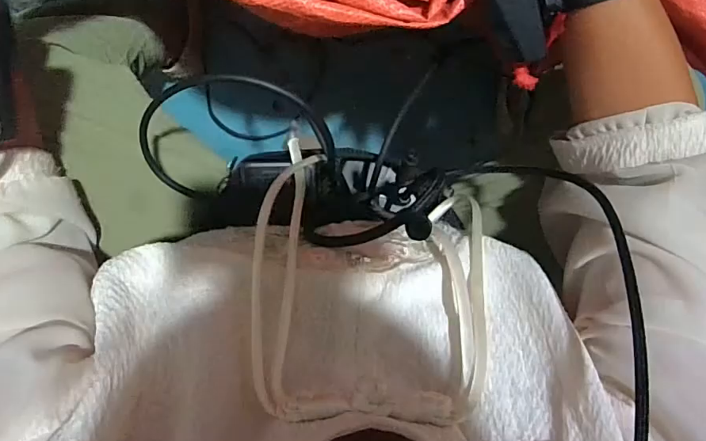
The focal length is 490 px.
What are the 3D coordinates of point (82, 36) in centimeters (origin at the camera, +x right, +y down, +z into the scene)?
(-21.5, -14.2, 32.6)

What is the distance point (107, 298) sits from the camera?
205 millimetres

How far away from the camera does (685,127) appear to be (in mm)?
220

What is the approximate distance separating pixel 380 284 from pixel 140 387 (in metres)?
0.121

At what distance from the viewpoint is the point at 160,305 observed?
0.733 ft

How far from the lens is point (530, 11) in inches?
9.52

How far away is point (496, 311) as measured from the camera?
0.242 meters

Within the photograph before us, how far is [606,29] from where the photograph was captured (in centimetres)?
22.5

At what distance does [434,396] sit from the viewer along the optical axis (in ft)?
0.624

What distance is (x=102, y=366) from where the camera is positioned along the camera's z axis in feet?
0.565

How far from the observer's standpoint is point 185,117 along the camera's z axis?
66.5 cm

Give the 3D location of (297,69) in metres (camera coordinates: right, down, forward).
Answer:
(-0.076, -0.212, 0.663)

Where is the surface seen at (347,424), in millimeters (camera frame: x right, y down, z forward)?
(0, 78, 174)
